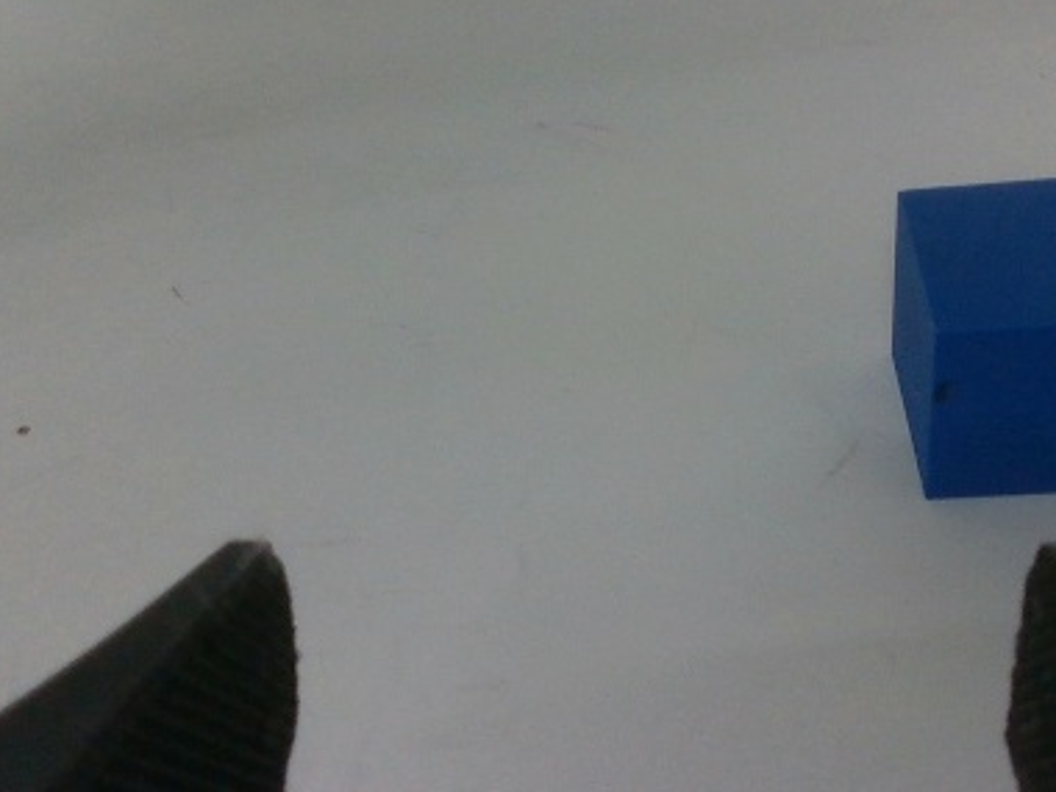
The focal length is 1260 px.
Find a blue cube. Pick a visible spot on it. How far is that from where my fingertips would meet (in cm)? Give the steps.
Where the fingertips would meet: at (659, 624), depth ≈ 11.9 cm
Blue cube: at (1043, 334), depth ≈ 25.5 cm
Forward = object depth - fingertip depth = 25.5 - 11.9 = 13.6 cm
Right of the fingertips ≈ 8.5 cm
Down from the fingertips ≈ -2.2 cm
Distance = √(forward² + right² + down²) = √(13.6² + 8.5² + (-2.2)²) = 16.2 cm
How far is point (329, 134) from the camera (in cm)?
44.6
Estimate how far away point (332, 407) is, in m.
0.335
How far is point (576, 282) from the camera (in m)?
0.364
